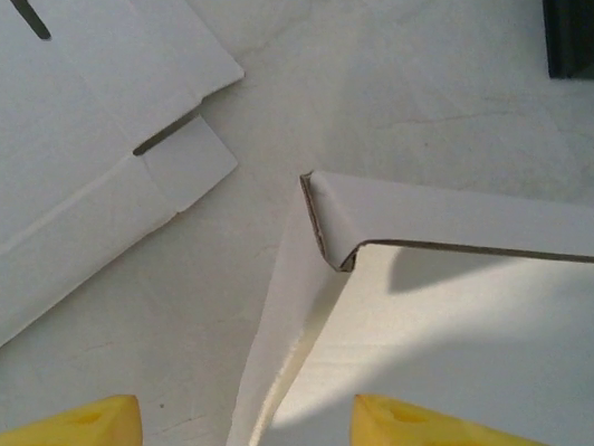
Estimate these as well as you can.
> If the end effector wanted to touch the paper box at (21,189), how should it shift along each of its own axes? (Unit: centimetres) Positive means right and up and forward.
(-7.1, 3.0, 6.5)
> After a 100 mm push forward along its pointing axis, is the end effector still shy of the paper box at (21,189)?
No.
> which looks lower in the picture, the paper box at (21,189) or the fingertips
The fingertips.
